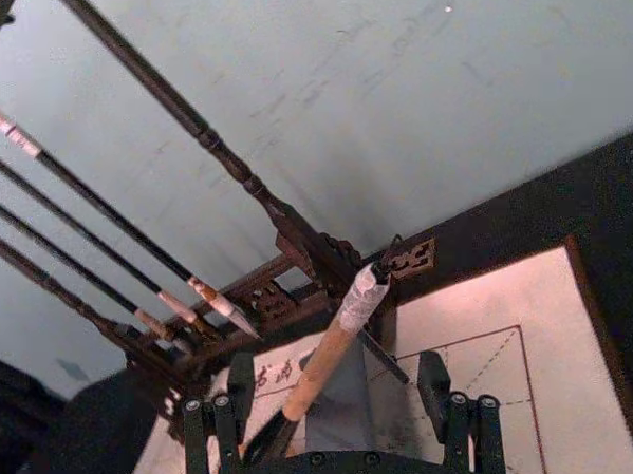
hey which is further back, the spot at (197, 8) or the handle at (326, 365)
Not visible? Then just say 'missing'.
The spot at (197, 8)
